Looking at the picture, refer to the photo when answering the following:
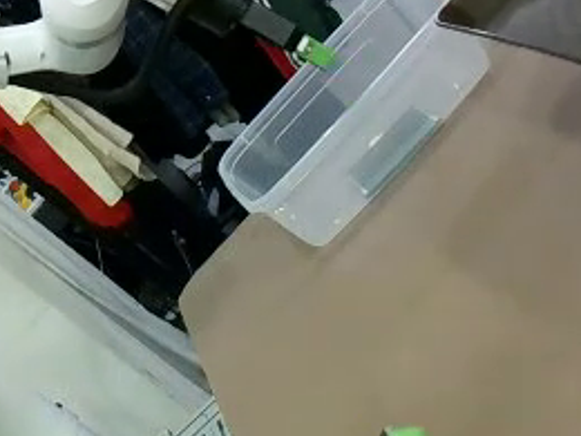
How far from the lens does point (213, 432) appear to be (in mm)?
1040

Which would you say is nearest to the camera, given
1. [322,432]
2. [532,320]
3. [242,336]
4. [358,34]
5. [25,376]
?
[532,320]

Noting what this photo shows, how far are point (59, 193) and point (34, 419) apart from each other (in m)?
1.331

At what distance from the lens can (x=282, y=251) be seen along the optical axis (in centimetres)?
97.0

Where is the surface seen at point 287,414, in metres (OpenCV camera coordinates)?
(0.000, 0.183, 0.741)

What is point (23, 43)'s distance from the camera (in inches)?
35.03

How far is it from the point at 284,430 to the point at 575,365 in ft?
0.970

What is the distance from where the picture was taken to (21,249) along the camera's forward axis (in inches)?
83.43

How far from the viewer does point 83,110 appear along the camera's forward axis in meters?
2.012

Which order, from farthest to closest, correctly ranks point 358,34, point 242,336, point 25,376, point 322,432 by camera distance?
1. point 25,376
2. point 358,34
3. point 242,336
4. point 322,432

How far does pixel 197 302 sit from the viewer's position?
104.7 centimetres

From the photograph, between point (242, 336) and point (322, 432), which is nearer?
point (322, 432)

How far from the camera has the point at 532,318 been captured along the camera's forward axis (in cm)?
59.5

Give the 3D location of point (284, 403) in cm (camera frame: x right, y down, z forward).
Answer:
(-0.2, 17.5, 75.5)

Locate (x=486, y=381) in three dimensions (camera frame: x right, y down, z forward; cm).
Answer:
(14.9, 12.0, 58.8)

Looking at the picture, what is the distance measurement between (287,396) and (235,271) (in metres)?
0.295

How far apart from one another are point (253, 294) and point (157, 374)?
1.284 m

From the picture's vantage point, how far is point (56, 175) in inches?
82.62

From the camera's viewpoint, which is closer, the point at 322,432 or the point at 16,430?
the point at 322,432

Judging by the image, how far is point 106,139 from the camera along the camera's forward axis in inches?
80.78

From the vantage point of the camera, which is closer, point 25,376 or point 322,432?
point 322,432

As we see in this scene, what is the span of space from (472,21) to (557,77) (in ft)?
0.349

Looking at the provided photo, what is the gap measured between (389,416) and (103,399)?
1.600 meters
